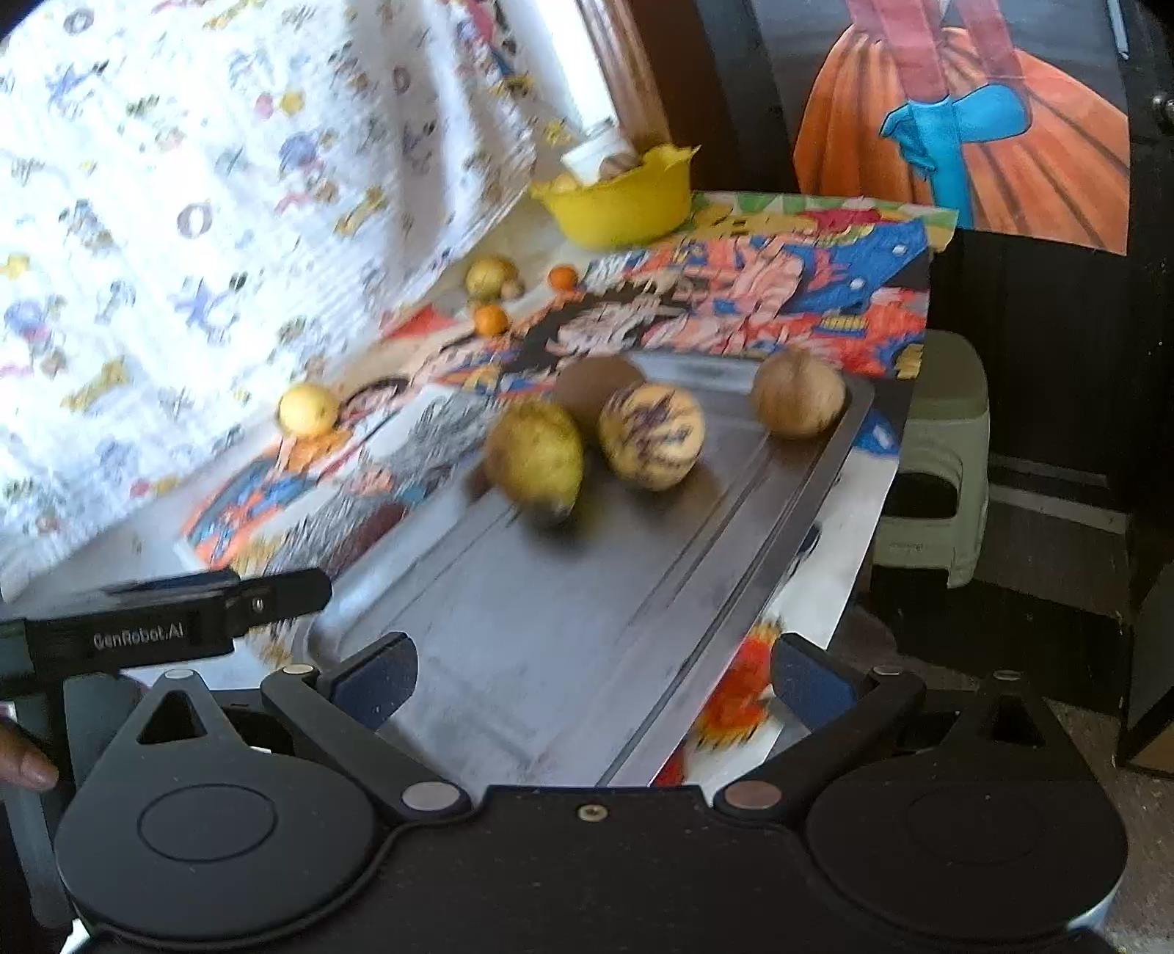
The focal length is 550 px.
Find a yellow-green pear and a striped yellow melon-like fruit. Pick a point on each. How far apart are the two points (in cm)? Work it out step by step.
Yellow-green pear: at (536, 459), depth ≈ 26.6 cm
Striped yellow melon-like fruit: at (651, 437), depth ≈ 25.0 cm
Gap in the image plane ≈ 5.5 cm
Depth gap = 26.6 - 25.0 = 1.6 cm
Distance = √(gap in the image plane² + depth gap²) = √(5.5² + 1.6²) = 5.7 cm
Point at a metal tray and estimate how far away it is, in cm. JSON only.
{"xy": [573, 632], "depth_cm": 22.6}
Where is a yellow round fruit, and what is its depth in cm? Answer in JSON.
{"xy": [309, 409], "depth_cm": 44.4}
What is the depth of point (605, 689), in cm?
20.0
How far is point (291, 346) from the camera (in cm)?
44.1
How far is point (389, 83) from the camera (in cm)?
42.8
